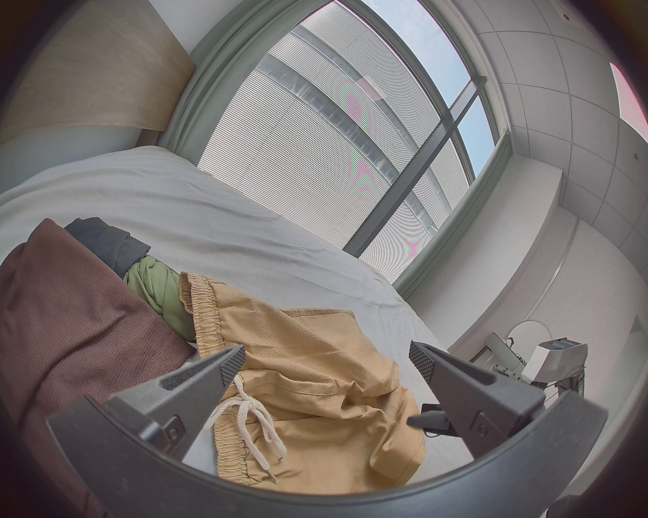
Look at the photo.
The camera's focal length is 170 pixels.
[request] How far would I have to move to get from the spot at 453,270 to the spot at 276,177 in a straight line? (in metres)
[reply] 2.08
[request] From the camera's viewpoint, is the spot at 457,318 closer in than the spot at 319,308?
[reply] no
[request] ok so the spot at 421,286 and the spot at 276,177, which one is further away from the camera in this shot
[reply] spot at 421,286
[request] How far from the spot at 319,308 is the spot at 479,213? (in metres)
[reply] 2.41
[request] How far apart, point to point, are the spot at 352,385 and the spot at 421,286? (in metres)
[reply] 2.09
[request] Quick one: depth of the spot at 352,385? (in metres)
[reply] 0.23
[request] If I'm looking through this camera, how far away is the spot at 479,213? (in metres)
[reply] 1.68
